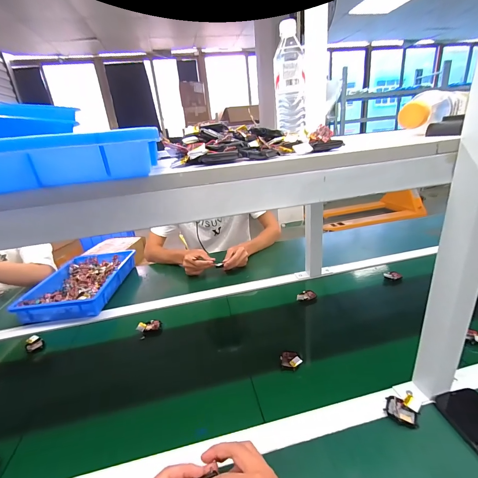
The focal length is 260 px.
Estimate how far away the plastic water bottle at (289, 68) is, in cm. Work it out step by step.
Opposite edges: (286, 19), (292, 133)
Real span ~ 23.2 cm
Apparent span = sqrt((292 - 286)**2 + (133 - 19)**2) = 114 px
Distance from the camera = focal length * real span / apparent span = 260 * 23.2 / 114 = 52.9 cm
